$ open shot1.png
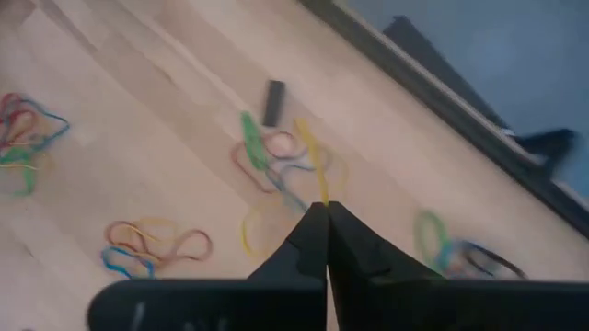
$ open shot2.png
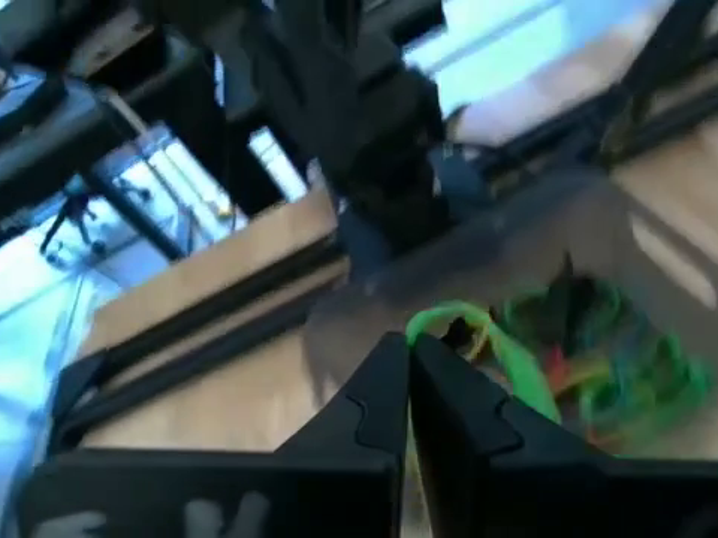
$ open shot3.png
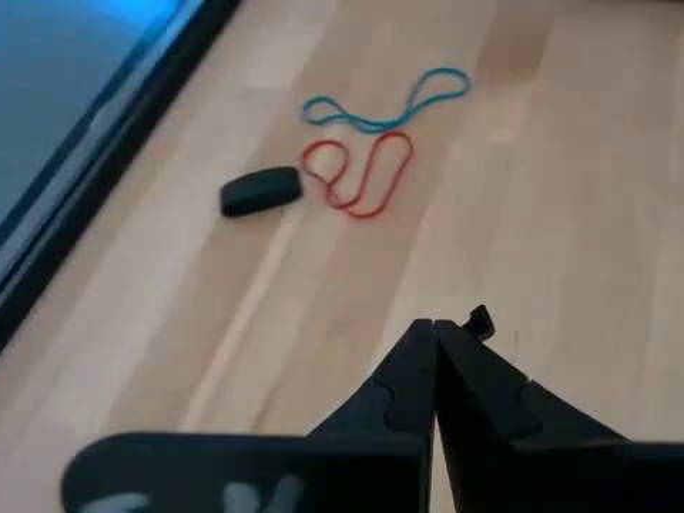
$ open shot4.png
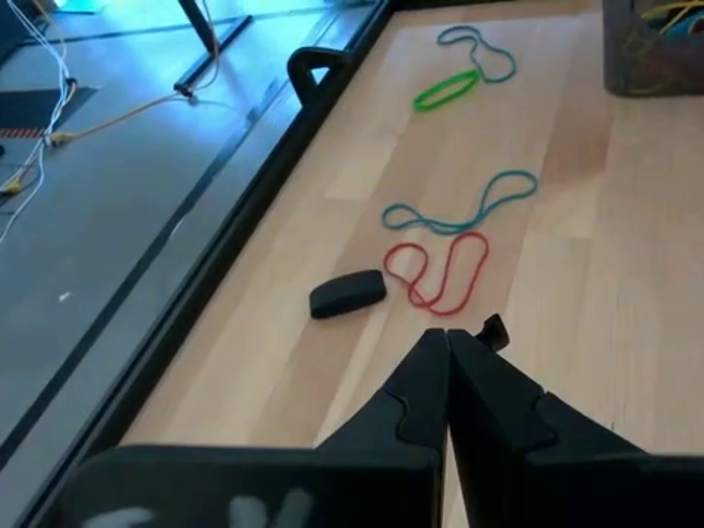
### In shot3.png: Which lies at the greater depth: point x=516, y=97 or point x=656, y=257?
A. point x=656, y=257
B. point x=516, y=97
B

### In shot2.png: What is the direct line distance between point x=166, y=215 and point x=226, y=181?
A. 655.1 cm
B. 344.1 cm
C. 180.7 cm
C

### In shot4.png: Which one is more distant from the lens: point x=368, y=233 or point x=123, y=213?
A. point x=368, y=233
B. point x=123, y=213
B

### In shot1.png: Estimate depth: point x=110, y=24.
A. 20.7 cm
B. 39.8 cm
B

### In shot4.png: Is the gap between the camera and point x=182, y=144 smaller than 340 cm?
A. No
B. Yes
B

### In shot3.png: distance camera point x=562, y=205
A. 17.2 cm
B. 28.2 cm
B

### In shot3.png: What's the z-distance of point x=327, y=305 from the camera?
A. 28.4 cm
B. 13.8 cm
A

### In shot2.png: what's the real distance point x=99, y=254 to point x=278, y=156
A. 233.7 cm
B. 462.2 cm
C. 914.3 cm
A

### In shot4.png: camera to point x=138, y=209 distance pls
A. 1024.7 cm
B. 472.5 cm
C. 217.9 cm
C

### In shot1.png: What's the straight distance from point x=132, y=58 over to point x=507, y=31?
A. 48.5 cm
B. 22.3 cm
A

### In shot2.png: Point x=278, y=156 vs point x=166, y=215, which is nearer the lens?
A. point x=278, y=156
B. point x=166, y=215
A

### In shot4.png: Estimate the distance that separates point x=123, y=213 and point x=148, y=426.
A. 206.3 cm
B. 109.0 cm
A

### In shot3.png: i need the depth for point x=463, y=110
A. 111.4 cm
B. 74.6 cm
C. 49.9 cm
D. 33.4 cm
D

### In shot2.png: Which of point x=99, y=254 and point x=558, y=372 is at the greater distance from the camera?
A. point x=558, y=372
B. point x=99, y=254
B

